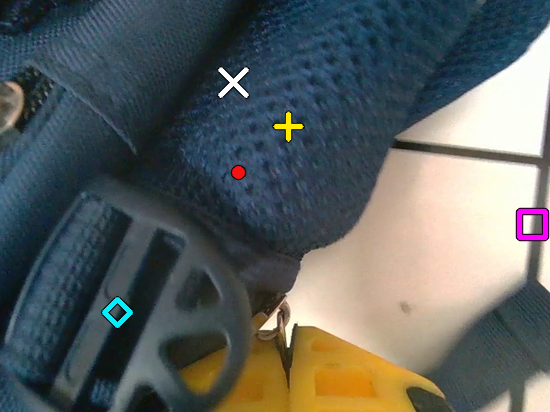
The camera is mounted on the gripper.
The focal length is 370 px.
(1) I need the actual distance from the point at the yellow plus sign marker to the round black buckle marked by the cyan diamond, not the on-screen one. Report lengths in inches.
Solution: Around 1.7 in
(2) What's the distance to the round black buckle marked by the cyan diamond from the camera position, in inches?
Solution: Around 2.0 in
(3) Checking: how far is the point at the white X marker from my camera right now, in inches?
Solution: Around 2.9 in
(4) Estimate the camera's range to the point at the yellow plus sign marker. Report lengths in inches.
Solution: Around 2.7 in
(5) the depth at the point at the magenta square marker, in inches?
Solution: Around 4.7 in
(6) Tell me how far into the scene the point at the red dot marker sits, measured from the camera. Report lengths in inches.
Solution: Around 2.6 in
